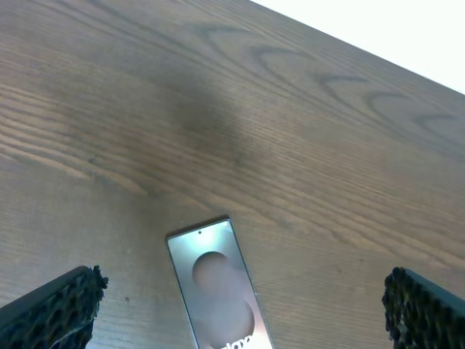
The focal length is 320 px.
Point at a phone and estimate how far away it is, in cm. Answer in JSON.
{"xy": [228, 325], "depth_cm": 33.5}
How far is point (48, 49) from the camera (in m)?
0.368
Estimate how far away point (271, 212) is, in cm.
39.7
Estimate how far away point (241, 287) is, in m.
0.347
